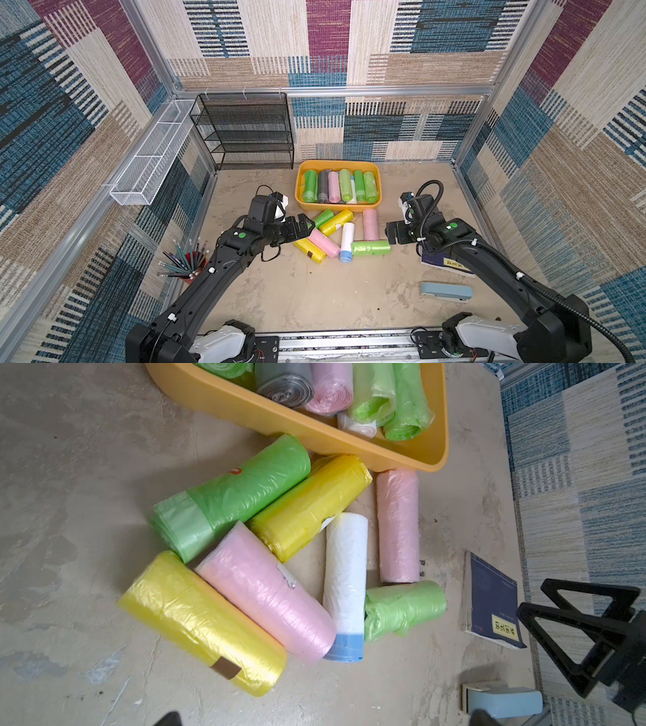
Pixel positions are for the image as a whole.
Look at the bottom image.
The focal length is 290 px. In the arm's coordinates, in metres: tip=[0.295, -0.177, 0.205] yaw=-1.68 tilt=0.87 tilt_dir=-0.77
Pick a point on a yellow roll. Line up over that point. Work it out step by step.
Yellow roll: at (199, 619)
Spot straight below the gripper: (206, 661)
Offset right in the image ≈ -0.009 m
Offset up in the image ≈ 0.029 m
Image right, in the arm's axes = (cos(yaw), sin(yaw)) = (cos(-1.68), sin(-1.68)) = (-0.109, -0.994)
Image up, in the arm's axes = (-sin(yaw), cos(yaw)) = (0.994, -0.109)
Move = offset right * image right + offset up * image up = -0.009 * (-0.109, -0.994) + 0.029 * (0.994, -0.109) = (0.030, 0.006) m
New position = tip + move = (0.295, -0.177) + (0.030, 0.006) = (0.325, -0.171) m
Distance to move = sqrt(0.030^2 + 0.006^2) = 0.031 m
Already lined up (within 0.02 m)? 0.031 >= 0.02, so no
